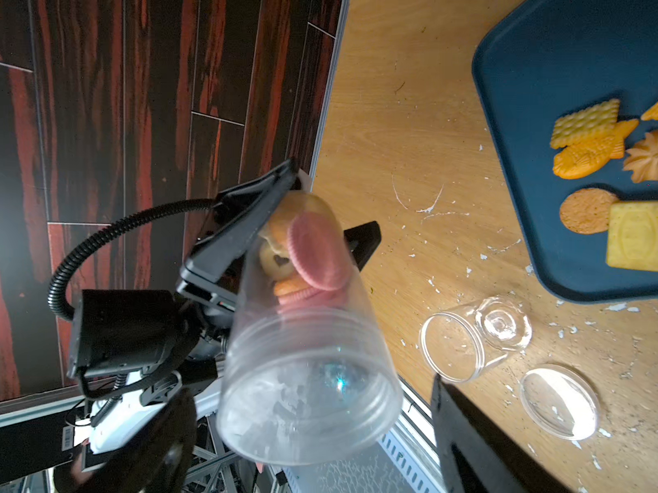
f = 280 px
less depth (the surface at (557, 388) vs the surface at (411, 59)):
The surface at (557, 388).
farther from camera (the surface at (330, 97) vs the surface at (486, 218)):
The surface at (330, 97).
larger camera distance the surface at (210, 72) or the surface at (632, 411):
The surface at (210, 72).
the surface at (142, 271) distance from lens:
578 mm.
